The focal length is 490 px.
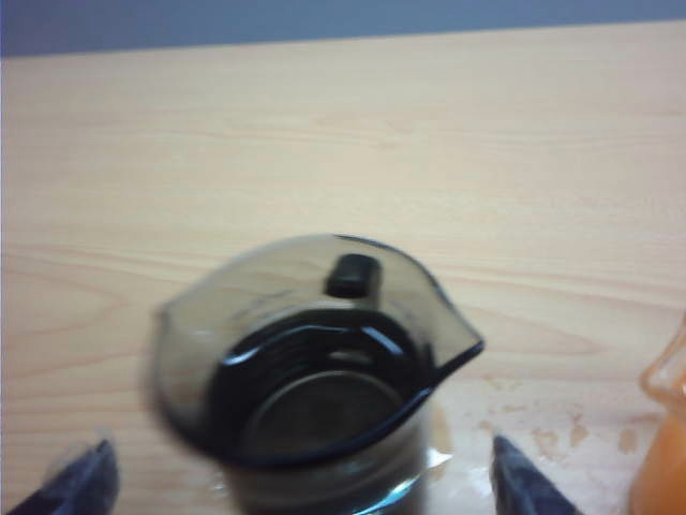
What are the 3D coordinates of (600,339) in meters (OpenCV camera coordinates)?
(0.084, 0.028, 0.164)

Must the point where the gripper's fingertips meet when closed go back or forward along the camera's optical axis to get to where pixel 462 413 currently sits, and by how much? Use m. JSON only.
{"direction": "forward", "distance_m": 0.051}

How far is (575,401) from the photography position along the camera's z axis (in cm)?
14.6

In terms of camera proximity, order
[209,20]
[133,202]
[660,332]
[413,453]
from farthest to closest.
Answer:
[209,20], [133,202], [660,332], [413,453]

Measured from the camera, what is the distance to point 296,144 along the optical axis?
306mm

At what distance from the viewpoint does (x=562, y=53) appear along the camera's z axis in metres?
0.386

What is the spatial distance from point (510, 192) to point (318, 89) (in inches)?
7.84

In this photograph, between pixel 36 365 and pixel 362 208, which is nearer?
pixel 36 365

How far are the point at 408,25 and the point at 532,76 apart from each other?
0.520 ft

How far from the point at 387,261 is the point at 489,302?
45 mm

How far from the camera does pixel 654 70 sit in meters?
0.341

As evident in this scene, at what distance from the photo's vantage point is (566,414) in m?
0.143

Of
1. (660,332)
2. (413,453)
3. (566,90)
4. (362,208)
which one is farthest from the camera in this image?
(566,90)

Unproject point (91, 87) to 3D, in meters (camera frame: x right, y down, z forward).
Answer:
(-0.232, -0.151, 0.441)

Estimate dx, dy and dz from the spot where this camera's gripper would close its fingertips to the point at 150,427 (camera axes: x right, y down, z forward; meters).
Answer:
(-0.053, 0.017, 0.058)

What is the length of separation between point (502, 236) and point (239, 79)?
29.6 centimetres

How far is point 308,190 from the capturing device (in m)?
0.260

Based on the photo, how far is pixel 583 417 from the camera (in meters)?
0.142

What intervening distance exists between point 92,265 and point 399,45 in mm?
336

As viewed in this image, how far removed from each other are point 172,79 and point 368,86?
7.20 inches

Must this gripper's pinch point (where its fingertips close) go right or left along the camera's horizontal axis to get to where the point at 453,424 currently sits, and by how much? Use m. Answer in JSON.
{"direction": "right", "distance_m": 0.040}

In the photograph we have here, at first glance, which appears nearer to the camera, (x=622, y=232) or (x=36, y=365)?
(x=36, y=365)

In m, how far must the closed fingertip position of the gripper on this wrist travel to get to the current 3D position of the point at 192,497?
0.059

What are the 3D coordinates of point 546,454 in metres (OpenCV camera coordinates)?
(0.054, 0.054, 0.134)

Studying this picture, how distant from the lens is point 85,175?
11.86 inches

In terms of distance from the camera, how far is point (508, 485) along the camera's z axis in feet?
0.270

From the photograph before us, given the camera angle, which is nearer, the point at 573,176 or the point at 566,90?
the point at 573,176
